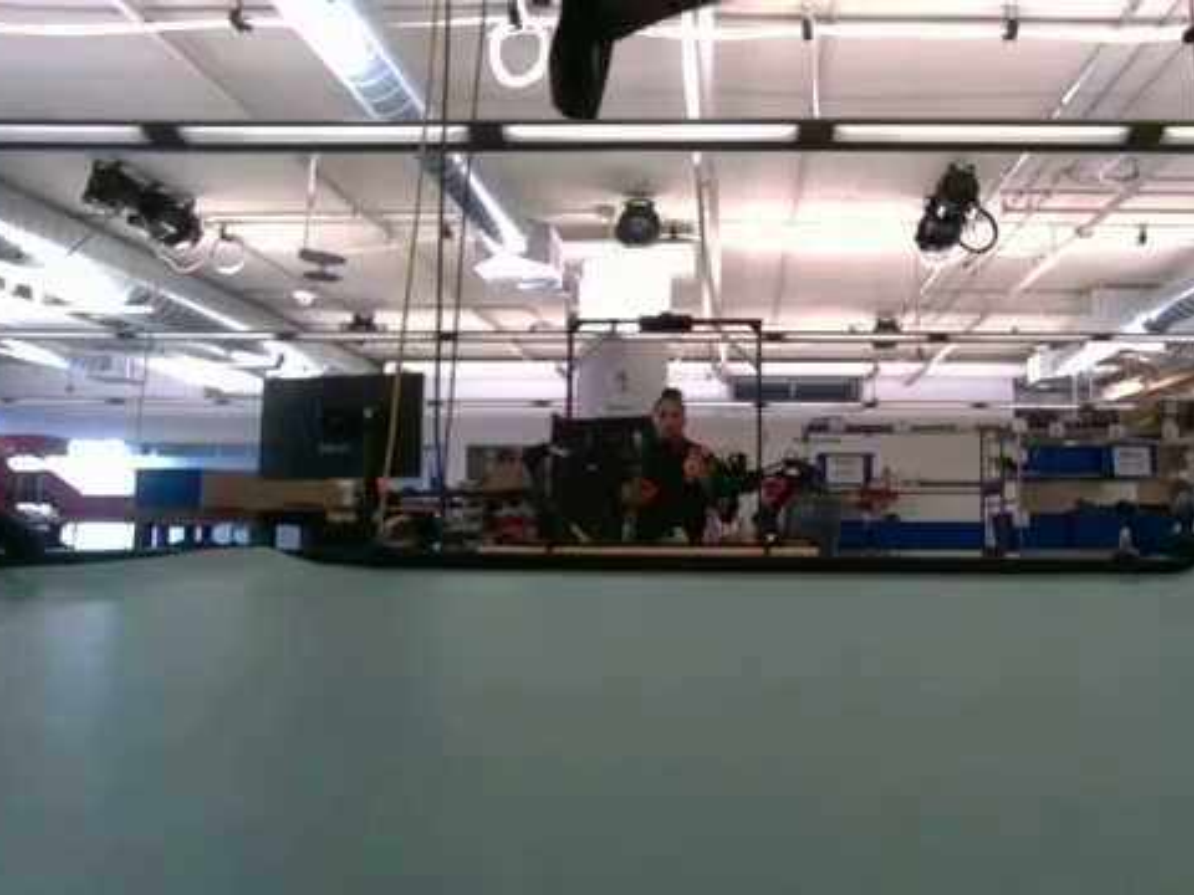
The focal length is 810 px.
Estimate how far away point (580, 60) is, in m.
0.440
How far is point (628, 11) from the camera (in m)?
0.416
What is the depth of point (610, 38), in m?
0.426
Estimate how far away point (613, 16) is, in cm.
41.6
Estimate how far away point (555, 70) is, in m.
0.448
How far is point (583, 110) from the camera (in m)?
0.465
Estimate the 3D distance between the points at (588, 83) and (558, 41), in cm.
2.7
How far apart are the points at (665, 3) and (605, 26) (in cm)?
3.3
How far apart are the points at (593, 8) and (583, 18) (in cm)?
0.8
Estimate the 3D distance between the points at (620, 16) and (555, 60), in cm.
4.7
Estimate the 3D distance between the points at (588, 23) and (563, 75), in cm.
3.1
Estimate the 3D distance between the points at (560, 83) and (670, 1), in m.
0.077
